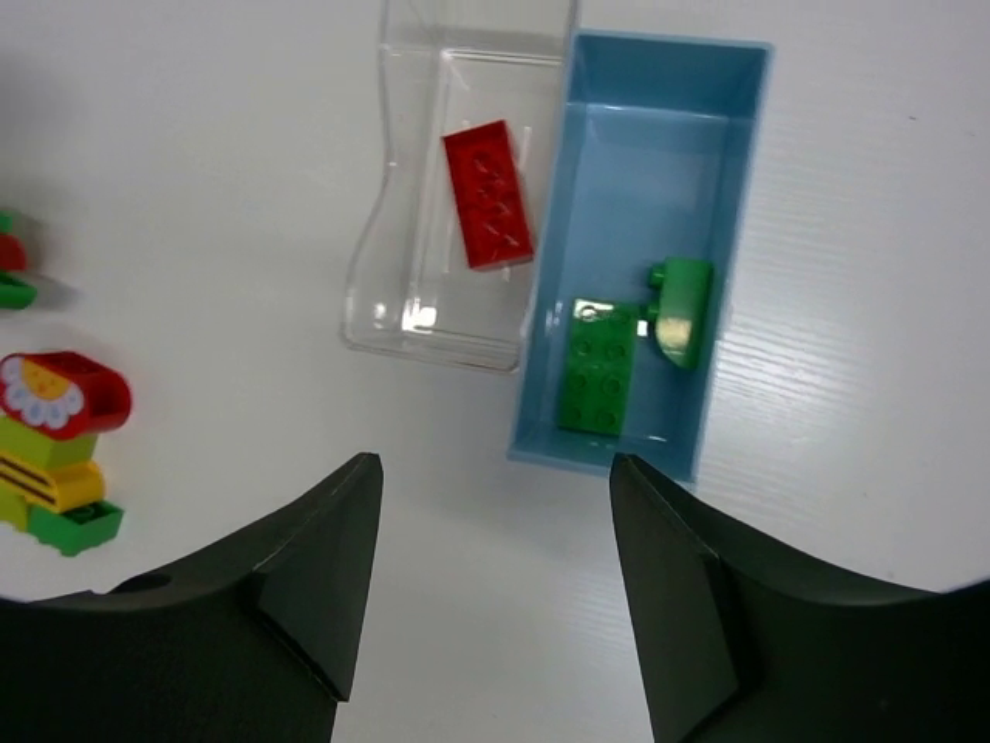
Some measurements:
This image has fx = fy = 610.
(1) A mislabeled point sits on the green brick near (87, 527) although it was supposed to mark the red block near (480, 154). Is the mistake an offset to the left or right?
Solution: left
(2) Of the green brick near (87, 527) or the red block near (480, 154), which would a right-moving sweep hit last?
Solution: the red block
